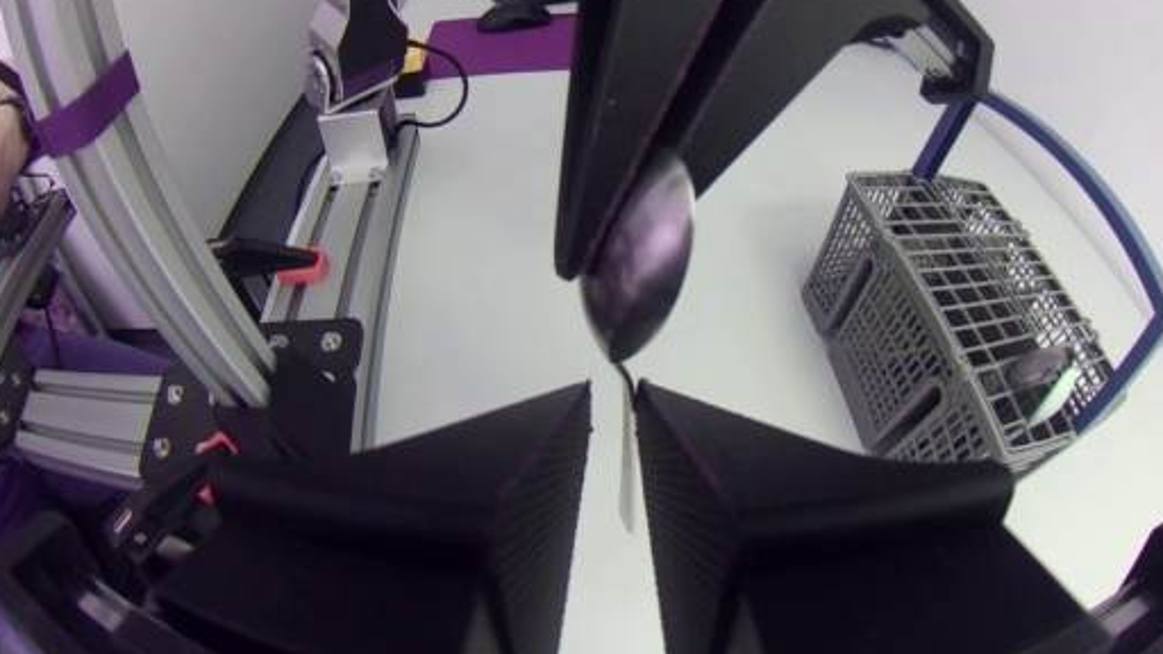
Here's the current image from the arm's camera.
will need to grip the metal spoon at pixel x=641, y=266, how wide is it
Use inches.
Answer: roughly 0.6 inches
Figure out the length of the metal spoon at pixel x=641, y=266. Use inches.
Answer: roughly 1.2 inches
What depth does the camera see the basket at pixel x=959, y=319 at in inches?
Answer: roughly 9.6 inches
